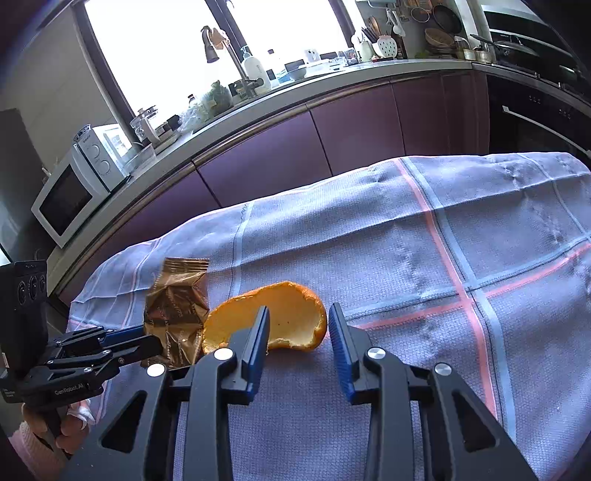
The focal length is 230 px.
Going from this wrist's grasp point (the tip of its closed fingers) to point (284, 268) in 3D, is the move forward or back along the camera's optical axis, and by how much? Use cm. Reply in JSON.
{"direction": "forward", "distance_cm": 4.5}

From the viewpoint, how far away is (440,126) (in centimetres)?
73.6

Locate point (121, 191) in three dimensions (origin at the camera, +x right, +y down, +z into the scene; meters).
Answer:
(-0.469, -0.174, 0.456)

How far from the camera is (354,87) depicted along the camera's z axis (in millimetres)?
528

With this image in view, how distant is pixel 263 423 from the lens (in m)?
0.104

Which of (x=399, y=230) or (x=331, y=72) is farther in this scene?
(x=331, y=72)

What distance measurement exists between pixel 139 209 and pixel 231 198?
26.2cm

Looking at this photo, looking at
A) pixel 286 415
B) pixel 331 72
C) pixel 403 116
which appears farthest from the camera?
pixel 331 72

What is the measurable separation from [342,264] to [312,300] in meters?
0.051

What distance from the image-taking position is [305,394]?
0.359 feet

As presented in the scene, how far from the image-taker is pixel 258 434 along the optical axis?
0.327 ft

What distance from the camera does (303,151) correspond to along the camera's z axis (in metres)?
0.595

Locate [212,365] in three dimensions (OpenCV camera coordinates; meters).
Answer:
(-0.030, 0.039, 0.070)

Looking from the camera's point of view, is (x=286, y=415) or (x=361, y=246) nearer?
(x=286, y=415)

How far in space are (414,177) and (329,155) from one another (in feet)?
1.684

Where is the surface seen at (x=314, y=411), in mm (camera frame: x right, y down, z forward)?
(9, 83, 101)

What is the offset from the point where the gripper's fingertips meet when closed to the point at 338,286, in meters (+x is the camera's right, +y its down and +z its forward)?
(0.027, -0.016, 0.020)

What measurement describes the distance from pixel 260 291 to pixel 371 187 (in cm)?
13.0

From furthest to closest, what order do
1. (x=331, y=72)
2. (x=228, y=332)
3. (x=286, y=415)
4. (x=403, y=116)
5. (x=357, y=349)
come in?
(x=331, y=72)
(x=403, y=116)
(x=228, y=332)
(x=286, y=415)
(x=357, y=349)

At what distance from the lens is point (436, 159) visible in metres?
0.183

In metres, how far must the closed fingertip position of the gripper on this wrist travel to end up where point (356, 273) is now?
0.051

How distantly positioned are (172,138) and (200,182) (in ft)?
1.501

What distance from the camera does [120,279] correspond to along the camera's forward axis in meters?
0.265

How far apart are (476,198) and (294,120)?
1.738 feet

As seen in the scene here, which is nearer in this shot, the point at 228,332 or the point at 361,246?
the point at 228,332

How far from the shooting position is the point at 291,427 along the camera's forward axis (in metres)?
0.098

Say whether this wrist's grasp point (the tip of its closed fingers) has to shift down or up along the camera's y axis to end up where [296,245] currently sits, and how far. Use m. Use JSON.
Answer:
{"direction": "up", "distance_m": 0.045}
